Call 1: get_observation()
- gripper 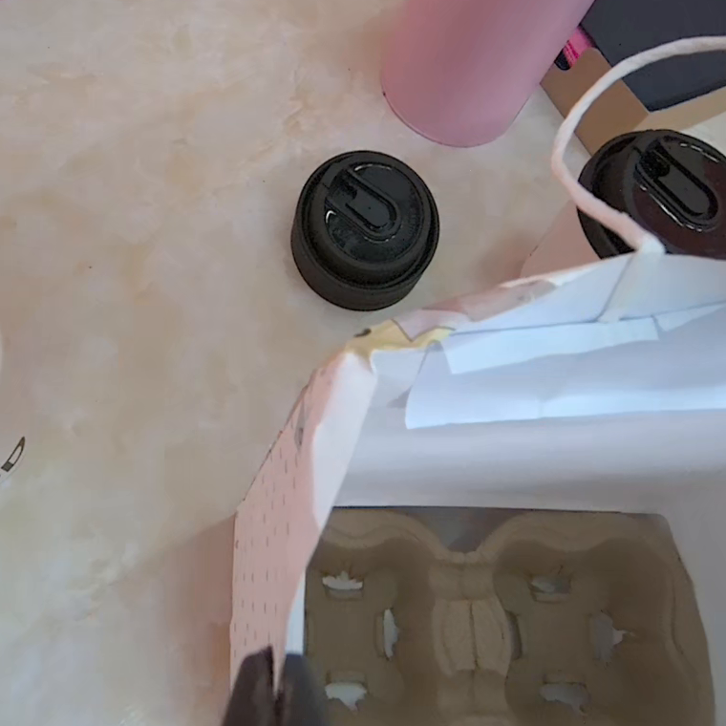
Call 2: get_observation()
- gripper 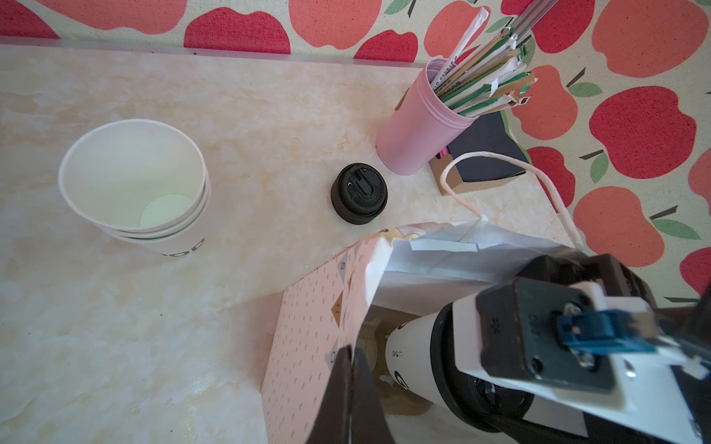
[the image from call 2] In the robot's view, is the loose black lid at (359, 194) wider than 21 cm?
Nope.
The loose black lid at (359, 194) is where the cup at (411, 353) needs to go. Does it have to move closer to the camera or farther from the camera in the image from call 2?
Farther.
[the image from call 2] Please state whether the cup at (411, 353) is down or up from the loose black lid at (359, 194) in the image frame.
Down.
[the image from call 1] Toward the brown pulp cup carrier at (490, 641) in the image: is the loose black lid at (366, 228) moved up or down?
Down.
